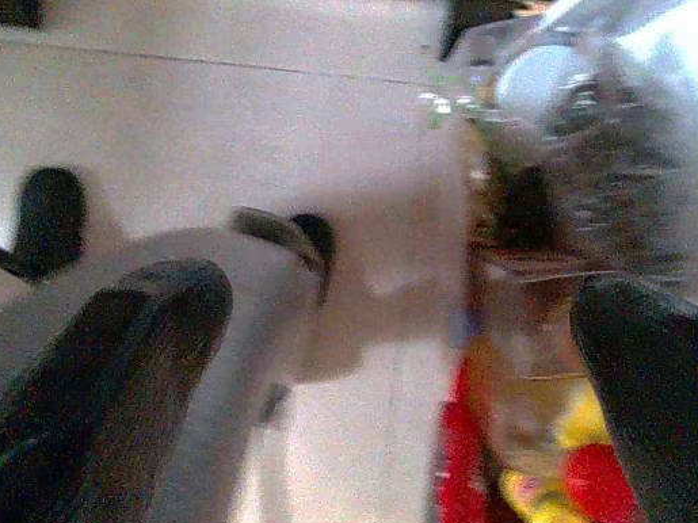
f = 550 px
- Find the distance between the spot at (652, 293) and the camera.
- about 8.7 cm
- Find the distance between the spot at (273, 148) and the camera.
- about 59.9 cm
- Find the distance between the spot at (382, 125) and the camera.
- about 58.8 cm
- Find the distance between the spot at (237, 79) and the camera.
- about 58.3 cm
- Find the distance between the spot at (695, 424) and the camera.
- about 7.0 cm
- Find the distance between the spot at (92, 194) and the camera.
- about 61.1 cm
